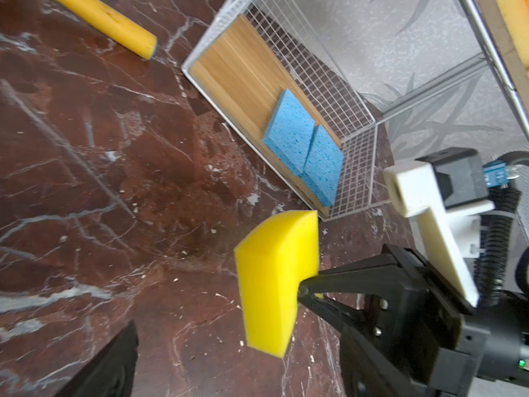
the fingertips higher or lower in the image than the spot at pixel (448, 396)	Higher
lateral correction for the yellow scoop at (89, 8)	Left
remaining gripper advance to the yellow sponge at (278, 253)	6.4 centimetres
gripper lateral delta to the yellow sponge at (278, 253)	Right 2.6 centimetres
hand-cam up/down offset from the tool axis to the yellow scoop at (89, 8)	Up 13.1 centimetres
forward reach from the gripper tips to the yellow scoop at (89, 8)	22.2 centimetres
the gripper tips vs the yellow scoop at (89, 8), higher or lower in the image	Lower
